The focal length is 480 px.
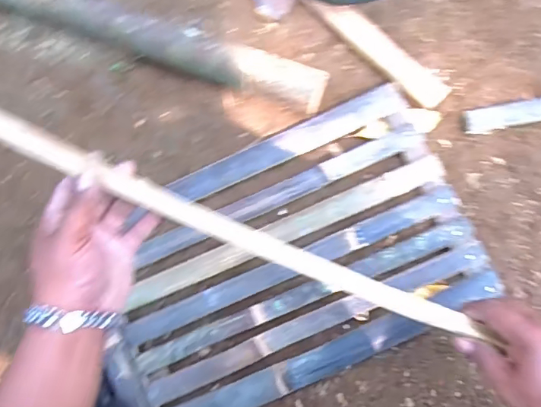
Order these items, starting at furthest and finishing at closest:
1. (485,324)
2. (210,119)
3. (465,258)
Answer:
(210,119) → (465,258) → (485,324)

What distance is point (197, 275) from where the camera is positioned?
0.62 meters

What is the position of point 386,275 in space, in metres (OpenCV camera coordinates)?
(0.139, 0.086, 0.579)

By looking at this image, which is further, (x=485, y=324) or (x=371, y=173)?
(x=371, y=173)

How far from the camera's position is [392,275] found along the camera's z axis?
0.58m

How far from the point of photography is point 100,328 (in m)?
0.40

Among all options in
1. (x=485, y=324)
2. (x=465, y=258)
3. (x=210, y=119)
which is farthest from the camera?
(x=210, y=119)

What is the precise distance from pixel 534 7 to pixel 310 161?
0.36 m

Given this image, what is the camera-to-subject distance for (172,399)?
1.932 ft

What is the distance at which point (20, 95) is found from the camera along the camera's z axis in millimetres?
699

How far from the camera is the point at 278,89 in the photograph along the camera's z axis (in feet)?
1.99

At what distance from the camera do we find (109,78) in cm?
66.9

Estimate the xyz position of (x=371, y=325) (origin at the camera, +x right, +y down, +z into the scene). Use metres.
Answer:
(0.121, 0.145, 0.576)

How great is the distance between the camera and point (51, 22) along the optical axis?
0.68 metres

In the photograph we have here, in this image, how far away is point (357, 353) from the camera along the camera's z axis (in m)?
0.58

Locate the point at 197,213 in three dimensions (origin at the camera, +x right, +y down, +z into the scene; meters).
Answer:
(-0.066, 0.009, 0.448)

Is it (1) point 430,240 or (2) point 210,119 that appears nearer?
(1) point 430,240

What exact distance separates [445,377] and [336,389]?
5.13 inches

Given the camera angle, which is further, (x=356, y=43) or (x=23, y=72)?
(x=23, y=72)

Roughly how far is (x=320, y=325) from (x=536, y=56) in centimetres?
44.1

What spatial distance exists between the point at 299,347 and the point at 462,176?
296 millimetres

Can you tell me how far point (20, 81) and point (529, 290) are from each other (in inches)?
28.88

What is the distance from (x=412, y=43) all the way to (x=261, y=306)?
0.39 meters
